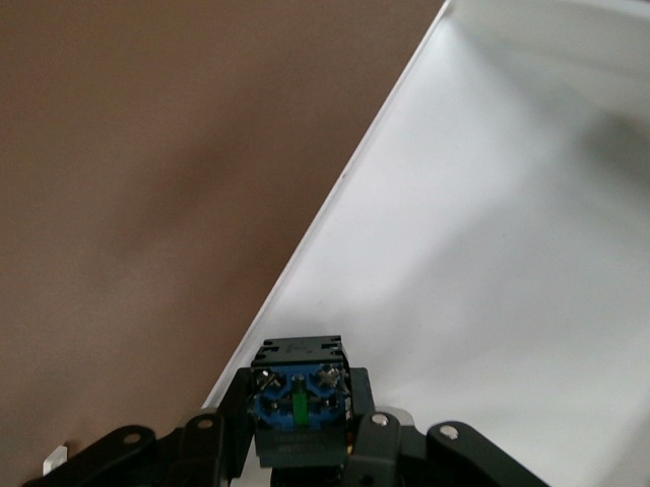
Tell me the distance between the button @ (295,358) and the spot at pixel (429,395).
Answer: Straight-line distance, the button @ (295,358) to the spot at pixel (429,395): 2.3 inches.
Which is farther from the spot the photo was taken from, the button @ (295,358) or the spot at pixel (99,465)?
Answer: Of the button @ (295,358) and the spot at pixel (99,465), the more remote from the camera is the button @ (295,358).
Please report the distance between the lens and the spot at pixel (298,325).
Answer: The range from the camera to the spot at pixel (298,325) is 6.6 inches.
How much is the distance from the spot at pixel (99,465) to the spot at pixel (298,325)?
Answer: As the crow flies, the spot at pixel (99,465) to the spot at pixel (298,325) is 3.3 inches.
